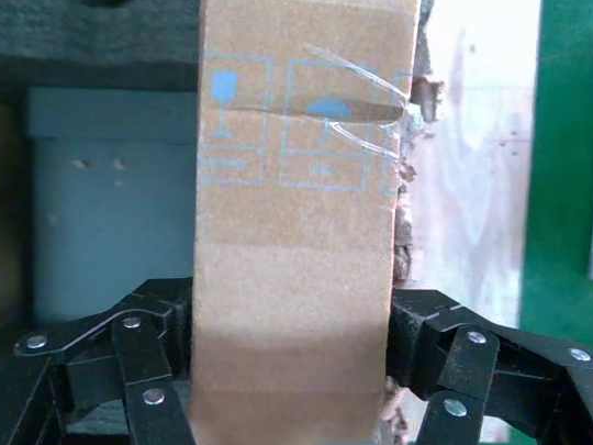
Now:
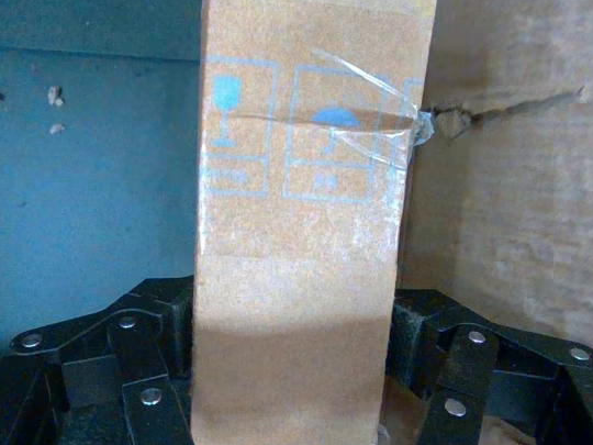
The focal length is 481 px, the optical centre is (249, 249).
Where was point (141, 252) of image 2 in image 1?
[171, 259]
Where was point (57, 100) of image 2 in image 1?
[121, 166]
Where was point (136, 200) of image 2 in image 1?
[168, 226]
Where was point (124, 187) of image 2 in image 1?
[160, 218]
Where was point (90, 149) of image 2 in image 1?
[139, 195]
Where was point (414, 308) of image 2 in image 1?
on the gripper
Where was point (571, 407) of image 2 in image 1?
on the gripper
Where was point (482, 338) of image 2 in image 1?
on the gripper
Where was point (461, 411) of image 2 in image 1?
on the gripper
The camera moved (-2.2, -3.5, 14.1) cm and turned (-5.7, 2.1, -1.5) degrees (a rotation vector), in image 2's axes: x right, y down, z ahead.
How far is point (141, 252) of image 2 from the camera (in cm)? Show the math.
Match in image 1: (171, 259)
Lens distortion: small
With the camera's turn undone = (171, 259) rotated by (5.7, -2.1, 1.5) degrees = (153, 209)
Parallax in y = 209 − 252 = -43 px
Pixels from centre = 209 − 249 = -40 px
Depth = (focal length × move down − pixels from centre × move ahead) ÷ parallax = (481 × (-3.5) − (-40) × 14.1) ÷ (-43) = (-1683.5 − (-564)) ÷ (-43) = -1119.5 ÷ (-43) = 26.0 cm
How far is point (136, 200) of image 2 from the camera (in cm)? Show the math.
Match in image 1: (168, 226)
Lens distortion: small
With the camera's turn undone = (168, 226) rotated by (5.7, -2.1, 1.5) degrees = (150, 175)
Parallax in y = 175 − 200 = -25 px
Pixels from centre = 175 − 249 = -74 px
Depth = (focal length × move down − pixels from centre × move ahead) ÷ parallax = (481 × (-3.5) − (-74) × 14.1) ÷ (-25) = (-1683.5 − (-1043.4)) ÷ (-25) = -640.1 ÷ (-25) = 25.6 cm
